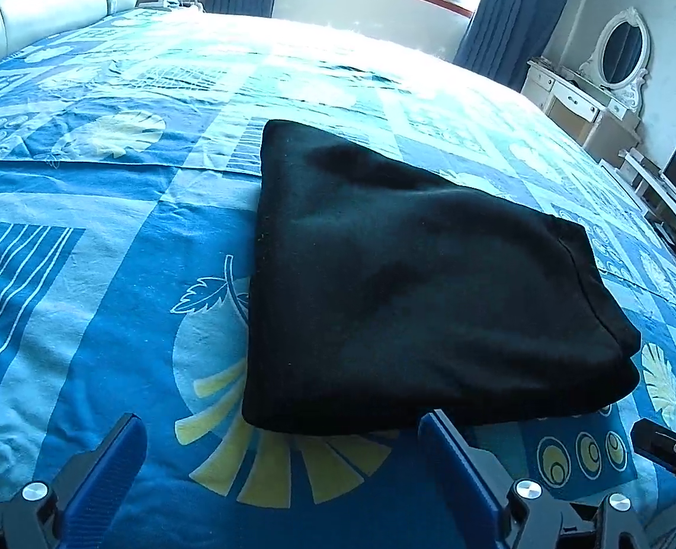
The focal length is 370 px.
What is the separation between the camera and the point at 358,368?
0.140m

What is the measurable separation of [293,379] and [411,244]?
0.380 feet

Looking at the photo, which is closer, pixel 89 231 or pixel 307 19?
pixel 89 231

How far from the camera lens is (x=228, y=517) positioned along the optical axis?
12.2 centimetres

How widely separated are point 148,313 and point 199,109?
32.3 centimetres

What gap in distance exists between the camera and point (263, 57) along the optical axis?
649 mm

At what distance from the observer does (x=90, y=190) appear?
0.806ft

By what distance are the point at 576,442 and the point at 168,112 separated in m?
0.516

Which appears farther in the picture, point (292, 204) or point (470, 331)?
point (292, 204)

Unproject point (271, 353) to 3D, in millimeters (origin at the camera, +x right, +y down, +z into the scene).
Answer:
(-25, 30, 135)

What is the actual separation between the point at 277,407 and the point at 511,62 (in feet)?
11.232

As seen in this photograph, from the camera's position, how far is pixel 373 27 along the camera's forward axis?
8.257 ft

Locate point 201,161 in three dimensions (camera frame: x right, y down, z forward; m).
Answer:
(-0.121, -0.106, 0.306)

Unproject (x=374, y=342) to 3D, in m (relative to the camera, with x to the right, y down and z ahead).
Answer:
(0.016, 0.028, 0.152)

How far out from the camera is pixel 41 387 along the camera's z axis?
0.431 ft

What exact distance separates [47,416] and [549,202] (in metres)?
0.620

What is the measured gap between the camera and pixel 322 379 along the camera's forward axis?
133 mm

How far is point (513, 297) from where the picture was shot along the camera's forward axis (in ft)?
0.692

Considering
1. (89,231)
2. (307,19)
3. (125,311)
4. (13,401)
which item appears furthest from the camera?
(307,19)

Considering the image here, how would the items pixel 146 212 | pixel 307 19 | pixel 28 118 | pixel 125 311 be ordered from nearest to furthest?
pixel 125 311, pixel 146 212, pixel 28 118, pixel 307 19

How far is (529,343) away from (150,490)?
0.668 feet

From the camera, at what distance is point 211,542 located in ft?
0.371

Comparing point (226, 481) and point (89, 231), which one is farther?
point (89, 231)
